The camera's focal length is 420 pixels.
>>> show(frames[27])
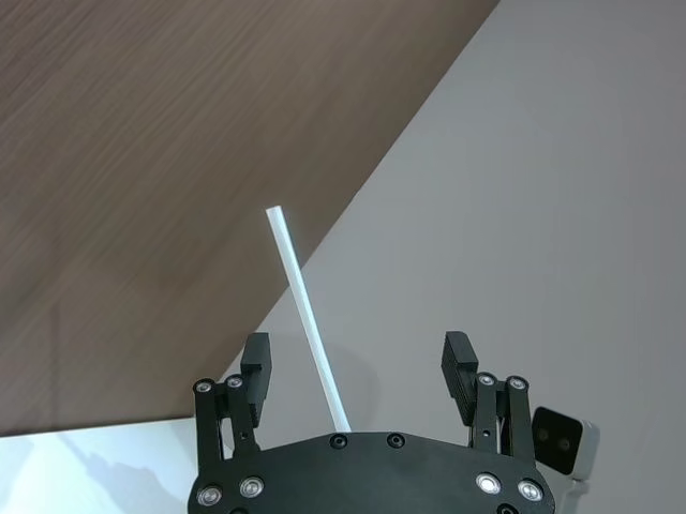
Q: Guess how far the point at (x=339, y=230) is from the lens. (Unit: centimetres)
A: 73.2 centimetres
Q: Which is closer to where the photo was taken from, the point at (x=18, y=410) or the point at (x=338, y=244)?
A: the point at (x=18, y=410)
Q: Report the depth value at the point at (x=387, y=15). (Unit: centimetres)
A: 52.8 centimetres
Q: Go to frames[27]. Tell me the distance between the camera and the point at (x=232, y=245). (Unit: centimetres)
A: 55.1 centimetres
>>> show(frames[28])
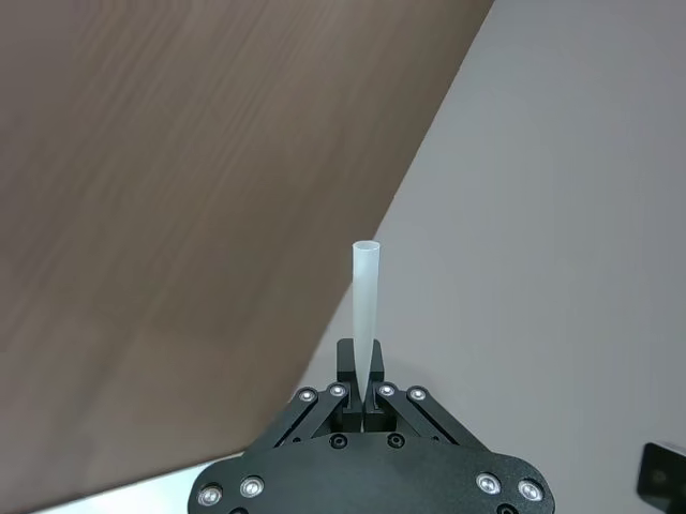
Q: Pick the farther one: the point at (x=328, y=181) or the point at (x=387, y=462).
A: the point at (x=328, y=181)
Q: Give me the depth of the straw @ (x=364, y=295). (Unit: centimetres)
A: 15.6 centimetres
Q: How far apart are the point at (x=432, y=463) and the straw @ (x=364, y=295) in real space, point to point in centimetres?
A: 6.4 centimetres
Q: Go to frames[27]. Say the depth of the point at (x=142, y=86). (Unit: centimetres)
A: 32.8 centimetres
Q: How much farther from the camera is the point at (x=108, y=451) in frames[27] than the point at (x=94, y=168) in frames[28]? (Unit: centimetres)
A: 24.9 centimetres
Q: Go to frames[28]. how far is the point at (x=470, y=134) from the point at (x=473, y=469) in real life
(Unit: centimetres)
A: 53.2 centimetres
